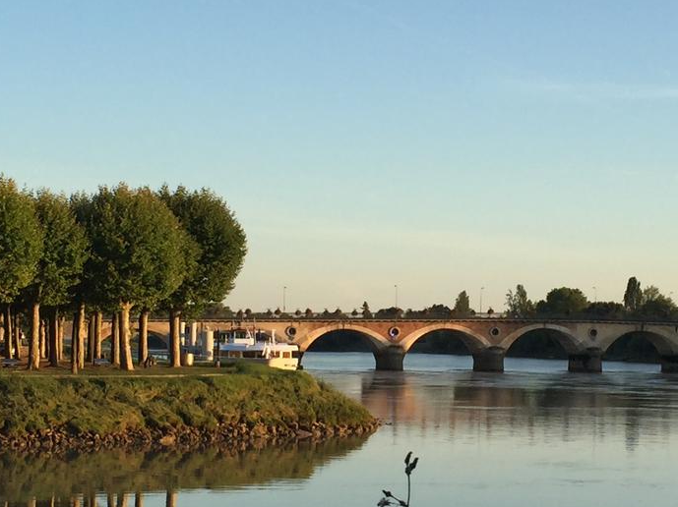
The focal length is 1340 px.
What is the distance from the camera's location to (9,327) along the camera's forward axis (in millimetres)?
79628

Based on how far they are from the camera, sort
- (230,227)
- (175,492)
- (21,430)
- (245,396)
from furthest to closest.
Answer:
(230,227)
(245,396)
(21,430)
(175,492)

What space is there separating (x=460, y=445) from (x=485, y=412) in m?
20.0

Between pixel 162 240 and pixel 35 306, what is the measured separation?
7182 mm

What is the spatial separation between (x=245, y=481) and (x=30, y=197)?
26058 mm

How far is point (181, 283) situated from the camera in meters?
73.3

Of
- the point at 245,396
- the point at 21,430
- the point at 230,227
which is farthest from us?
the point at 230,227

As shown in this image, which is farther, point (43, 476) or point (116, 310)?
point (116, 310)

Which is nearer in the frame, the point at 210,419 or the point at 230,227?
the point at 210,419

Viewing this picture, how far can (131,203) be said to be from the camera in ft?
228

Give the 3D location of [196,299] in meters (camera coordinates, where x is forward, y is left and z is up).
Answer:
(77.19, 8.19, -2.64)

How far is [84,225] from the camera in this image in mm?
69620

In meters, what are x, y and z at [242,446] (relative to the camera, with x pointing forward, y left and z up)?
(54.76, 3.94, -7.92)

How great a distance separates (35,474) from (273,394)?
19.8m

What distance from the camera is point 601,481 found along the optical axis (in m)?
44.6

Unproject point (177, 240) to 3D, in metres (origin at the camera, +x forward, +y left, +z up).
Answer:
(71.14, 8.52, 0.70)

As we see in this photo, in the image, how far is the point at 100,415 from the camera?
53769 millimetres

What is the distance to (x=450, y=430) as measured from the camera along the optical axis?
63.1 metres

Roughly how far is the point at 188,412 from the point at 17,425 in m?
8.17

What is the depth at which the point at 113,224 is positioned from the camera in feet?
224

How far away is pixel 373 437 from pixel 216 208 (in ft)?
79.6

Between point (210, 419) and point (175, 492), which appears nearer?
point (175, 492)

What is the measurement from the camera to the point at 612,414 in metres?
75.9
